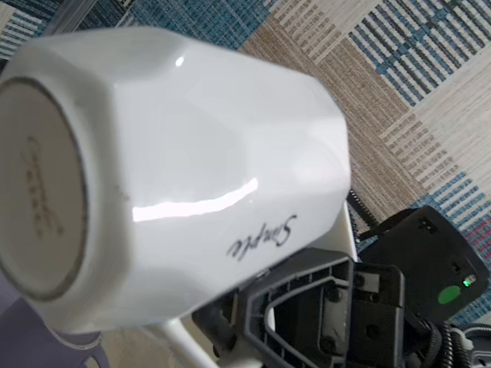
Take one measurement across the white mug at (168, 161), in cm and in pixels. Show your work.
True span: about 6.8 cm
Opposite edges: (111, 329), (209, 44)
Span in pixels = sqrt((209 - 111)^2 + (329 - 44)^2) = 301 px
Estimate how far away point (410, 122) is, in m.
0.620
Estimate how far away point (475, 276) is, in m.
0.228
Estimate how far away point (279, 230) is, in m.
0.104
